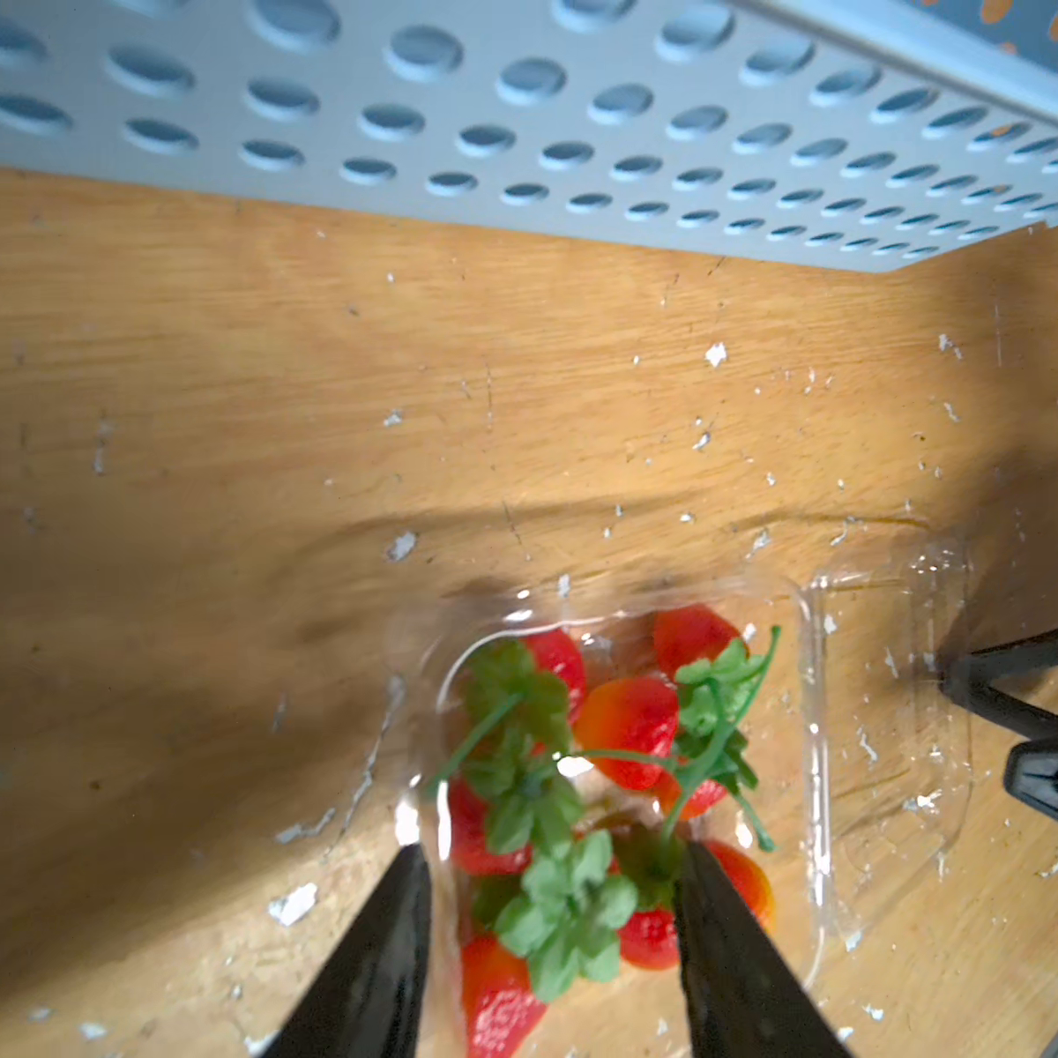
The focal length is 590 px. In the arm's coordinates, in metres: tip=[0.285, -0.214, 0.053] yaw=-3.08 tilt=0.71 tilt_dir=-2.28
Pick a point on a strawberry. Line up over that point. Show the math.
Strawberry: at (499, 1004)
Going straight down, the gripper lands at: (474, 814)
Gap right in the image ≈ 0.007 m
Gap up in the image ≈ -0.038 m
Image right, in the arm's axes = (cos(yaw), sin(yaw)) = (cos(-3.08), sin(-3.08)) = (-0.998, -0.062)
Image up, in the arm's axes = (-sin(yaw), cos(yaw)) = (0.062, -0.998)
Move = gap right × image right + gap up × image up = 0.007 × (-0.998, -0.062) + (-0.038) × (0.062, -0.998) = (-0.009, 0.037) m
New position = tip + move = (0.285, -0.214) + (-0.009, 0.037) = (0.276, -0.177) m
Length of the move = √((-0.009)² + 0.037²) = 0.038 m
Lined up before moving (within 0.02 m)? 0.038 ≥ 0.02, so no
